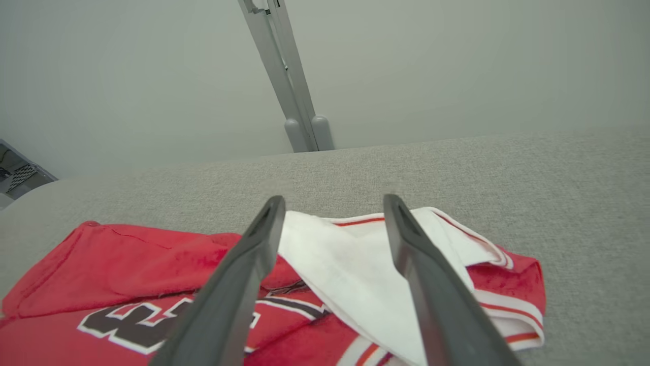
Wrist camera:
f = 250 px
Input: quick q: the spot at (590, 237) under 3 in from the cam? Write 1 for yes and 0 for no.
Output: 0
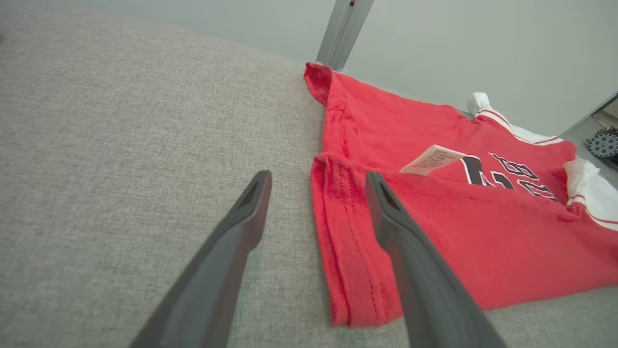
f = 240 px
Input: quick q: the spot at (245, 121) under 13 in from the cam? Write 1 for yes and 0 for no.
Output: 1
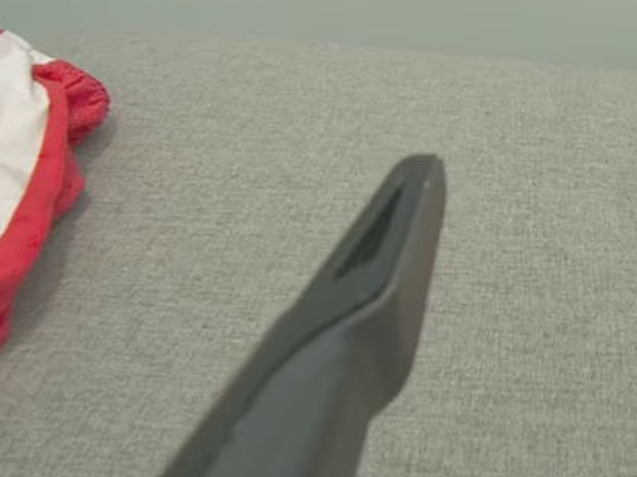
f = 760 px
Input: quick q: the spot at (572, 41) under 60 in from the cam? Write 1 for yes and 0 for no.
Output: 1
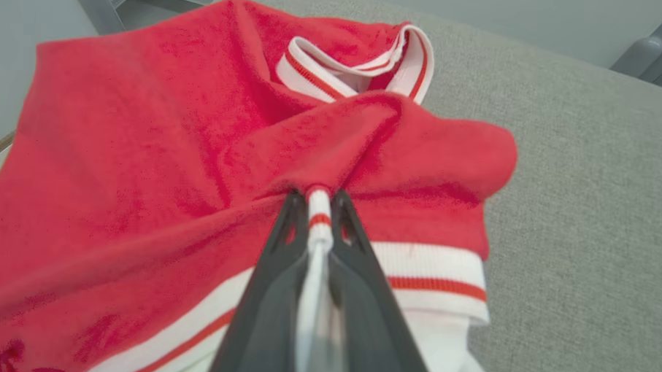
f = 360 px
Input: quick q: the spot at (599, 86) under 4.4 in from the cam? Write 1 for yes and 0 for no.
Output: 0
